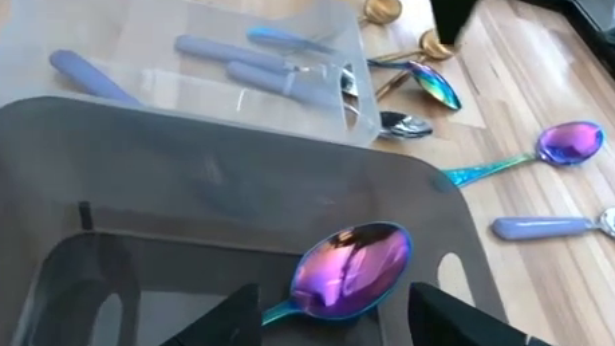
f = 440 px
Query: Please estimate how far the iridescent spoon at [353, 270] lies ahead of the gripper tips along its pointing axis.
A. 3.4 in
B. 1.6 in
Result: A
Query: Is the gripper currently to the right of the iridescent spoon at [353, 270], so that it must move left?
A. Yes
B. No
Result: B
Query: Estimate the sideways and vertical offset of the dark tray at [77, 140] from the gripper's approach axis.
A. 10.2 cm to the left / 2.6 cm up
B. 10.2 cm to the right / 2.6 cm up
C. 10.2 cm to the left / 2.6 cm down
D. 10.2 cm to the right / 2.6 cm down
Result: A
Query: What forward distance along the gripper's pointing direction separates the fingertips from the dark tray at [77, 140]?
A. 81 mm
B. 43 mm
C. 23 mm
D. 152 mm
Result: A
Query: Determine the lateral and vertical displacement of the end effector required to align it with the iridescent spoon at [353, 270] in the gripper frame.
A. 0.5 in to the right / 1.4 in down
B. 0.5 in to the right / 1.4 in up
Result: A
